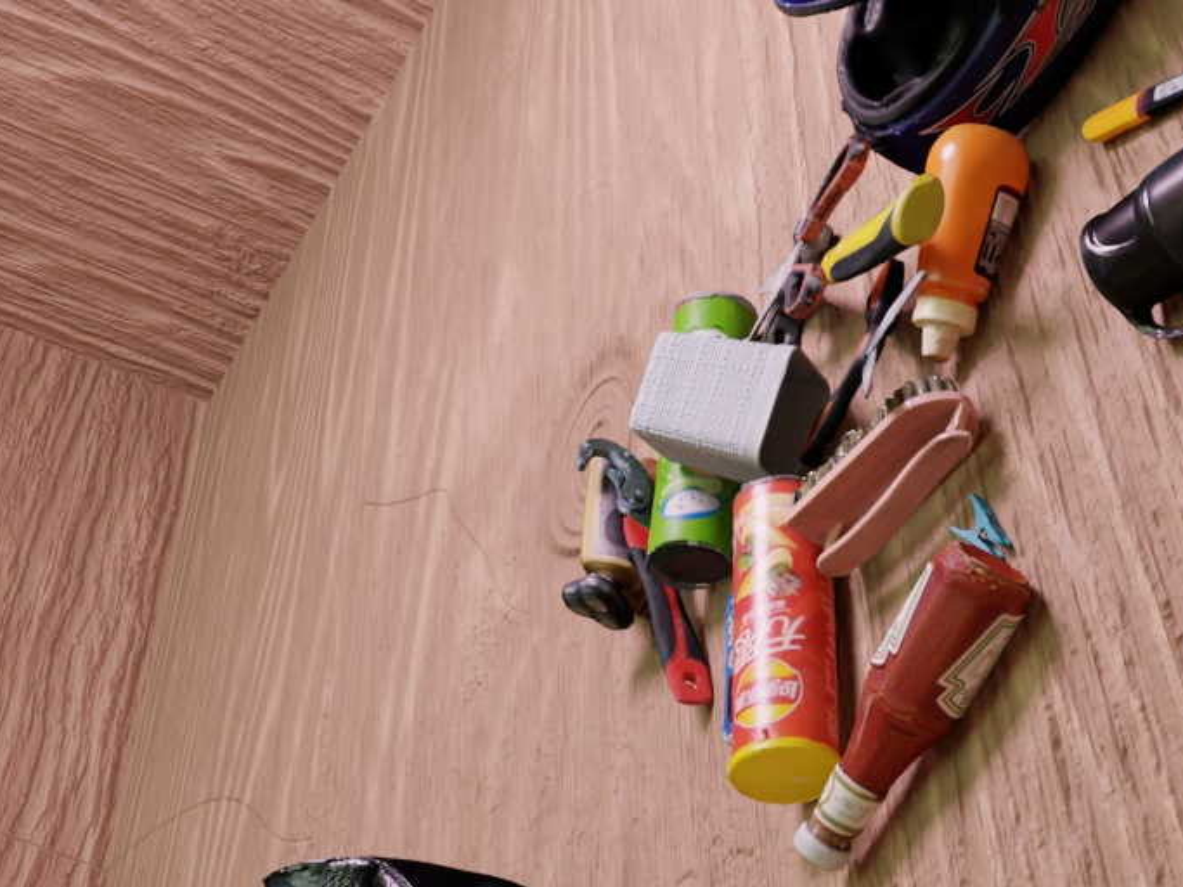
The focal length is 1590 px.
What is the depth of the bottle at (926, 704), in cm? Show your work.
Edge pixels: (997, 556), (811, 864)
Real span across the line of sight ≈ 20.6 cm
Span in the image = √((997 - 811)² + (864 - 556)²) = 360 px
Depth = focal length · real span / span in the image = 1590 · 20.6 / 360 = 91.0 cm
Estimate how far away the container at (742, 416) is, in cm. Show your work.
Edge pixels: (632, 407), (825, 406)
Real span across the line of sight ≈ 13.8 cm
Span in the image = √((825 - 632)² + (407 - 406)²) = 193 px
Depth = focal length · real span / span in the image = 1590 · 13.8 / 193 = 113.7 cm
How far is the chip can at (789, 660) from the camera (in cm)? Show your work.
Edge pixels: (783, 476), (783, 805)
Real span across the line of sight ≈ 21.4 cm
Span in the image = 805 - 476 = 329 px
Depth = focal length · real span / span in the image = 1590 · 21.4 / 329 = 103.4 cm
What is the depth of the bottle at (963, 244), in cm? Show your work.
Edge pixels: (975, 124), (948, 361)
Real span across the line of sight ≈ 15.4 cm
Span in the image = √((975 - 948)² + (361 - 124)²) = 239 px
Depth = focal length · real span / span in the image = 1590 · 15.4 / 239 = 102.5 cm
